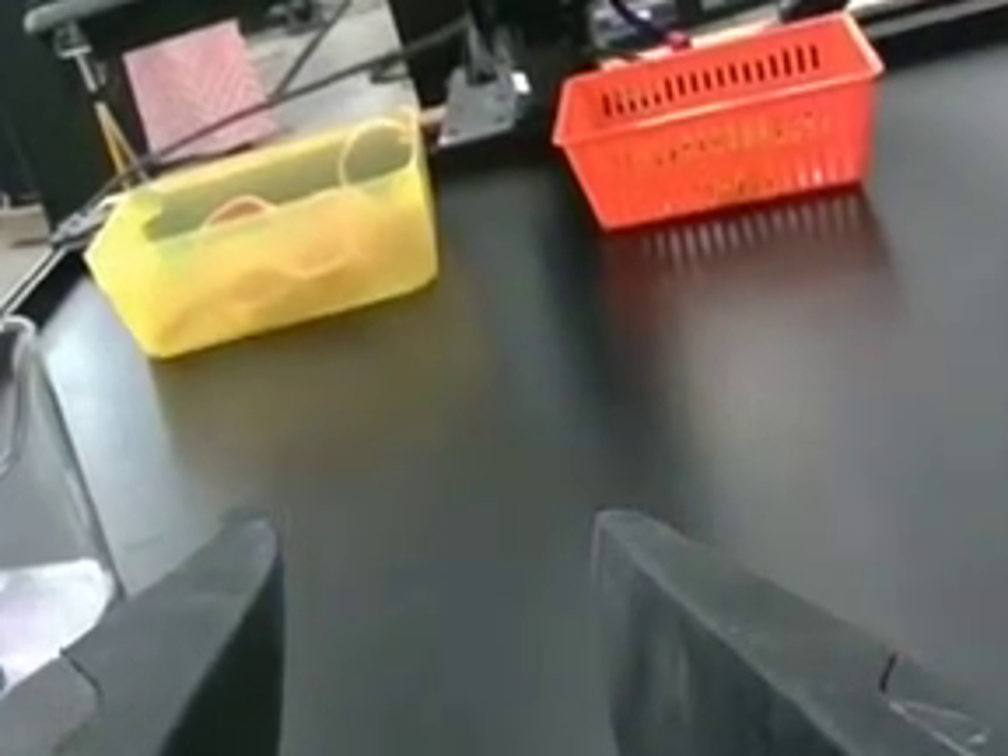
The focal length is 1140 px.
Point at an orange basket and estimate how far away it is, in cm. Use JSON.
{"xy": [705, 127], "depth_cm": 54.2}
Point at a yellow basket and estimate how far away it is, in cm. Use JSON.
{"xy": [271, 239], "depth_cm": 59.0}
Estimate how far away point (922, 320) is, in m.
0.43
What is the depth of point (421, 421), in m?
0.48
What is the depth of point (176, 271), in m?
0.60
